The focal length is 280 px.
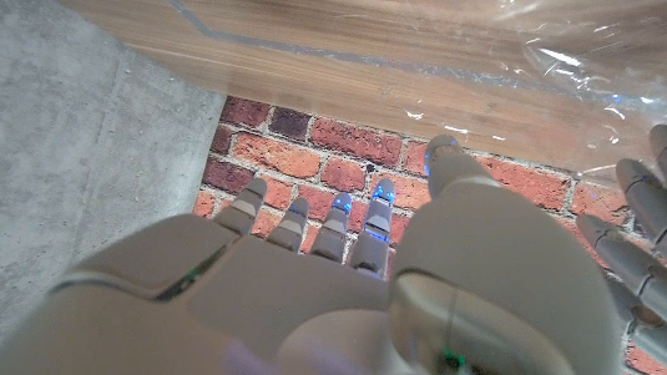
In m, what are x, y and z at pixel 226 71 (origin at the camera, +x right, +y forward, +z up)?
(-0.176, 0.470, 0.177)

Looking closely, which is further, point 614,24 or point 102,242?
point 102,242

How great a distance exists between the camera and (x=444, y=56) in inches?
9.85

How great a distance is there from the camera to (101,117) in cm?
47.8

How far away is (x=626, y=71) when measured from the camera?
19.8 cm

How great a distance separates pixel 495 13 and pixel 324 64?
19.8 centimetres

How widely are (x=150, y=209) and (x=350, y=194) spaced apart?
1.406 ft

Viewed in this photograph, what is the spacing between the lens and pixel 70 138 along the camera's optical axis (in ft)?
1.45

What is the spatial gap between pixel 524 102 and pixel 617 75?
0.277 ft

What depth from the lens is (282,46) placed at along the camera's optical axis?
0.33 metres

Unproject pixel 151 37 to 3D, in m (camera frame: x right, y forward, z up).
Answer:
(-0.261, 0.416, 0.199)

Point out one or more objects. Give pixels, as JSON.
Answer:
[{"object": "film", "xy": [591, 42]}]

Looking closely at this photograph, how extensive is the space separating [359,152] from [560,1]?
40.5 centimetres

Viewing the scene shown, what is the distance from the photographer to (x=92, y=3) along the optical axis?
359 mm

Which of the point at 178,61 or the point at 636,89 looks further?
the point at 178,61

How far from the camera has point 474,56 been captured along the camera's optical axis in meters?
0.24

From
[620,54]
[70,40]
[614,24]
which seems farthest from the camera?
[70,40]

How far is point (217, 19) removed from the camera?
1.000 ft
